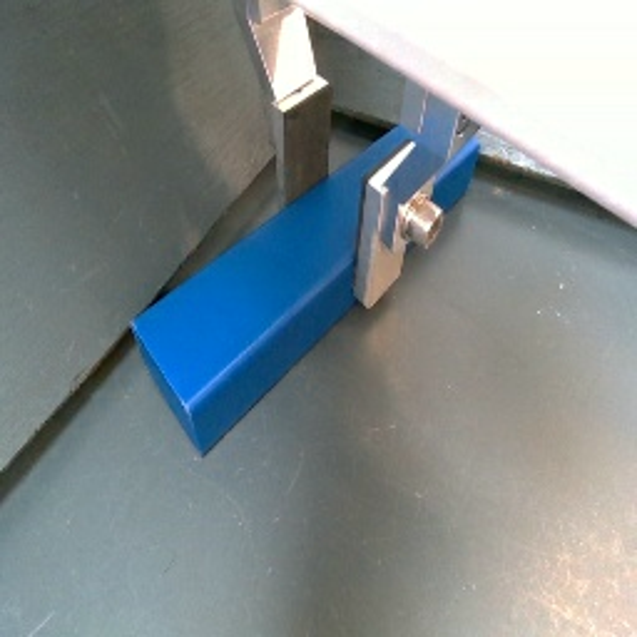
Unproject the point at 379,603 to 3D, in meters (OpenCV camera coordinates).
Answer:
(0.017, 0.053, 0.096)

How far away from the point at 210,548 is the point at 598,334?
144 mm

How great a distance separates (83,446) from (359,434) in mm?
84

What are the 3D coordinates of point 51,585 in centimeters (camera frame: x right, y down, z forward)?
(-6.6, 5.0, 9.7)

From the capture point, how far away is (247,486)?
111 mm

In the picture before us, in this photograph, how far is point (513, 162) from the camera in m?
0.18

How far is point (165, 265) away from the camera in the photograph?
143mm

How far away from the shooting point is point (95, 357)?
0.405ft

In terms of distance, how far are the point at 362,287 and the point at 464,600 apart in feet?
0.27

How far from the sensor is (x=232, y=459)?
4.54 inches

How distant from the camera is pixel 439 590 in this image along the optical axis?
9.8cm

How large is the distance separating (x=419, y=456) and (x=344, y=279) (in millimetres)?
57

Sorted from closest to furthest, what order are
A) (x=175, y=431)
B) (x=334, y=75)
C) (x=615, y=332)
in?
(x=175, y=431)
(x=615, y=332)
(x=334, y=75)

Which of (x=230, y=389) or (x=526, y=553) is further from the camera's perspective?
(x=230, y=389)

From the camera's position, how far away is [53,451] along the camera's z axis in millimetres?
116

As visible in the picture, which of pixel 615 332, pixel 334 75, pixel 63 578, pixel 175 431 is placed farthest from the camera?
pixel 334 75

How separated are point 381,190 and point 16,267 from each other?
0.359ft

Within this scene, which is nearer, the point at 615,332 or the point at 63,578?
the point at 63,578

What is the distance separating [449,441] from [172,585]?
0.273 feet

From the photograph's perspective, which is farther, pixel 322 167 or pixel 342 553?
pixel 322 167

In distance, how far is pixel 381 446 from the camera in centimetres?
11.8

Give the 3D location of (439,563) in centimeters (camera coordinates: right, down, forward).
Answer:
(3.3, 4.7, 10.1)

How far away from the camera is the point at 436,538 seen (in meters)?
0.10
